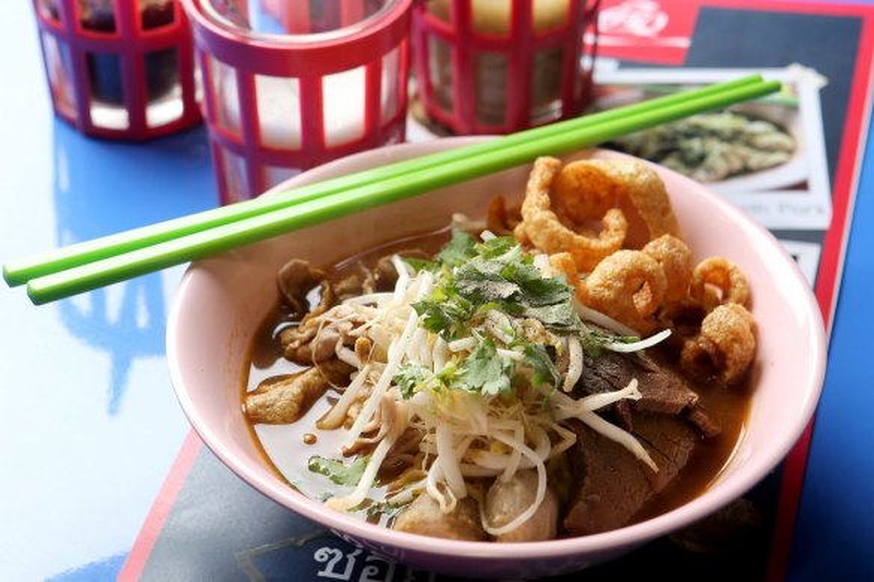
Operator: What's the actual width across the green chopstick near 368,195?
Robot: 0.3 inches.
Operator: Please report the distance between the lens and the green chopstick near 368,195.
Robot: 20.9 inches.
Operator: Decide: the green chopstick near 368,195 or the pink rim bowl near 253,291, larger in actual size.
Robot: The green chopstick.
